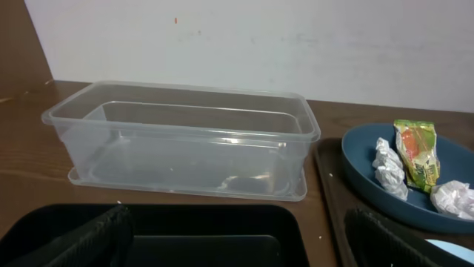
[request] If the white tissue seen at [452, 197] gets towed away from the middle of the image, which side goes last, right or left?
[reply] left
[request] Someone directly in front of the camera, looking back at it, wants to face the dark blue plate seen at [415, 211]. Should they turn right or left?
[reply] left
